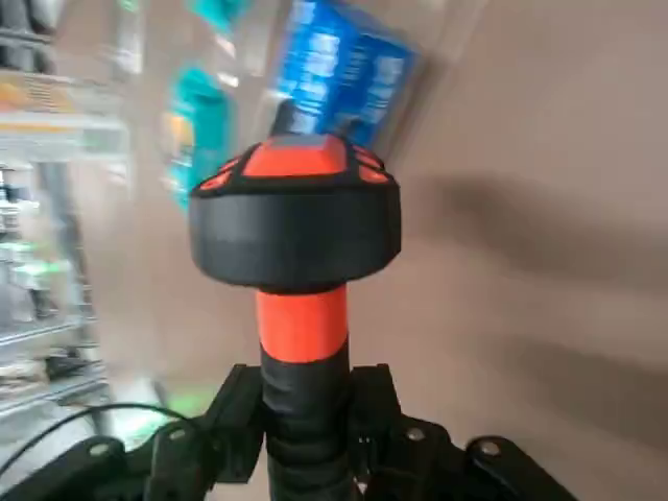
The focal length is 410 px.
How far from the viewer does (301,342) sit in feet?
0.35

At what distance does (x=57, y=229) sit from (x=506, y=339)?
7.293ft

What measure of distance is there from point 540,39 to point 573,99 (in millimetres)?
42

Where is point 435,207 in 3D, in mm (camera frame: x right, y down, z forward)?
(74, -36, 305)

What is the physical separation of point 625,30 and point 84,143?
37.9 centimetres

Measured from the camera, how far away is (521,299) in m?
0.27

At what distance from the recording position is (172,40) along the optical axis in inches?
23.50

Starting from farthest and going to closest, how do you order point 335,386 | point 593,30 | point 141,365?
point 141,365 > point 593,30 > point 335,386

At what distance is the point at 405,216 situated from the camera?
329 millimetres

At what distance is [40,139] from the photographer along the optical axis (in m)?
0.31

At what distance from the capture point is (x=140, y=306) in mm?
986

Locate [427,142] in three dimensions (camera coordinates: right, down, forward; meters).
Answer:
(0.067, -0.084, 0.301)

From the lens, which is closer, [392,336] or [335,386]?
[335,386]

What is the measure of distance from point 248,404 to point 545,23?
254 millimetres

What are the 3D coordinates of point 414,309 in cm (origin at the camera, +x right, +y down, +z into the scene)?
(6.5, 4.6, 33.8)

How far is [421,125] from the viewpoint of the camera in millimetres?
302

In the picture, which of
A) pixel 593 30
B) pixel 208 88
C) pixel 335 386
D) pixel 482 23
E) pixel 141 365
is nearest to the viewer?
pixel 335 386

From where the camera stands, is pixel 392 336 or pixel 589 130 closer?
pixel 589 130

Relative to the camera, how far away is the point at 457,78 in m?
0.28

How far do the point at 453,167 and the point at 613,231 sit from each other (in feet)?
0.36

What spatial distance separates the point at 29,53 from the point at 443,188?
2167mm

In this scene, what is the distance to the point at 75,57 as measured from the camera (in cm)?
105.9

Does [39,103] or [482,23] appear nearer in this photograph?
[482,23]
